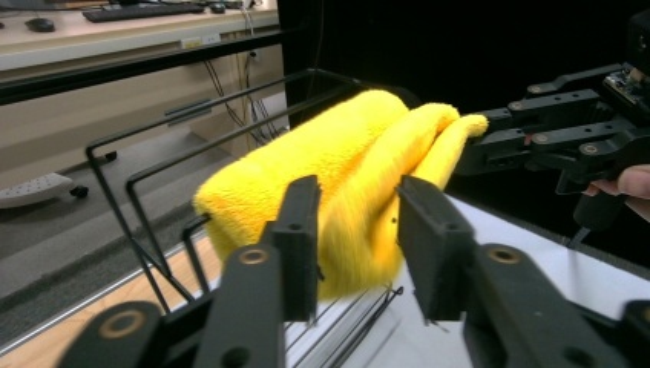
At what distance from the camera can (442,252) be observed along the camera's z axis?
0.072m

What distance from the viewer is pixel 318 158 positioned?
15.0 centimetres

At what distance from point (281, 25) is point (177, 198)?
904 millimetres

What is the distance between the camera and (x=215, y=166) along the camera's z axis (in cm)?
178.5

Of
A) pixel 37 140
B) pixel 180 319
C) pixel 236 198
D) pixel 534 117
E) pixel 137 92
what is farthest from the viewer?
pixel 137 92

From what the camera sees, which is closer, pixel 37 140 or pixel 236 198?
pixel 236 198

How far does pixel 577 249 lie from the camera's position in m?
0.485

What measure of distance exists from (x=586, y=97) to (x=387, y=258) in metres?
0.162

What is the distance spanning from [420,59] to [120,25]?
3.463 feet

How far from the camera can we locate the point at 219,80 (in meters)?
1.484

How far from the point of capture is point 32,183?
4.721 ft

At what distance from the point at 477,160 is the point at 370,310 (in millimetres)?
270

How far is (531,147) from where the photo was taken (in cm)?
18.2

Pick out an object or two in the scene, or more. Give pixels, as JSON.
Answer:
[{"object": "yellow towel", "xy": [338, 184]}]

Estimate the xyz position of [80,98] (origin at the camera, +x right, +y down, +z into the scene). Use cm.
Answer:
(-83.5, -29.1, 112.5)

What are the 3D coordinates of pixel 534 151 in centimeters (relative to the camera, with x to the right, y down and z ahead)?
(11.4, -1.8, 18.0)

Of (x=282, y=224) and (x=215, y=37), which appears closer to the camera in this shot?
(x=282, y=224)

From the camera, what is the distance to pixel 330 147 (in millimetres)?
154
